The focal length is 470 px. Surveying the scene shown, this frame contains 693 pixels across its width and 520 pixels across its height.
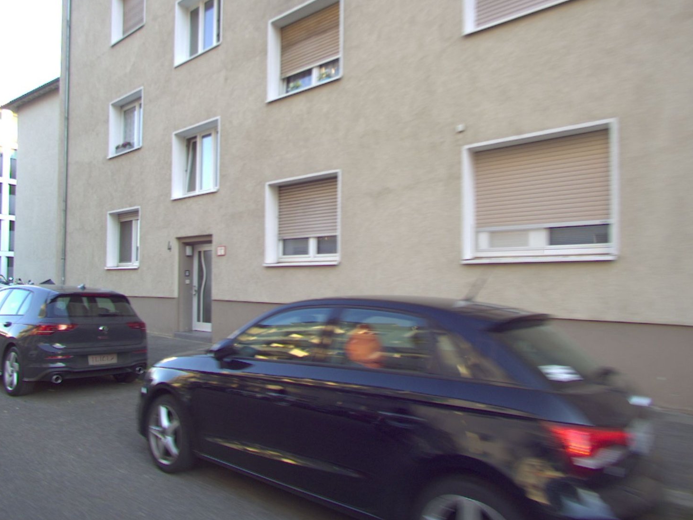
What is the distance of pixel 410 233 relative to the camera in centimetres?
716

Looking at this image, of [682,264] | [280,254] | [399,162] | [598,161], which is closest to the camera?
[682,264]

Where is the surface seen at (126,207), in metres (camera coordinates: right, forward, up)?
(-5.90, 12.26, 1.35)

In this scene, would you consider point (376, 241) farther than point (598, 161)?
Yes

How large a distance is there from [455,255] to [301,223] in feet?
10.5

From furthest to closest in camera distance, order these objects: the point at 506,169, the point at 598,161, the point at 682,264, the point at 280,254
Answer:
the point at 280,254 > the point at 506,169 > the point at 598,161 > the point at 682,264

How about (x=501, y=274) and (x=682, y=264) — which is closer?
(x=682, y=264)

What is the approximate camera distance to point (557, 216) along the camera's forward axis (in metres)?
6.24

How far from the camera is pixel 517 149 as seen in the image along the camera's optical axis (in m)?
6.63

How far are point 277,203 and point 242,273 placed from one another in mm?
1540

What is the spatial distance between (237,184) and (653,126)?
22.5ft

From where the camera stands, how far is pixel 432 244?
6.93 meters

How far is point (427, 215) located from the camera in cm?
702

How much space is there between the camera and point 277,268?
871 cm

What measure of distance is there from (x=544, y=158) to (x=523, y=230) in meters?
0.92

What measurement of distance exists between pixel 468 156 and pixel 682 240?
2.62m

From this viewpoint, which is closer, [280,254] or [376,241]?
[376,241]

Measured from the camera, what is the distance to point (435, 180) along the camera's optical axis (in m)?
6.93

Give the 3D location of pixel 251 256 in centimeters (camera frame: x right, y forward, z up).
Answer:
(-188, 922, 6)

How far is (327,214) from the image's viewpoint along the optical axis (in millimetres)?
8499

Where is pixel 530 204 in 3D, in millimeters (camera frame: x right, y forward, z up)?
(2402, 6457, 710)

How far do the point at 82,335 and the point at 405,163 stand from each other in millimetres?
5084

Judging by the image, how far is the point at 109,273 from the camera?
1268 cm
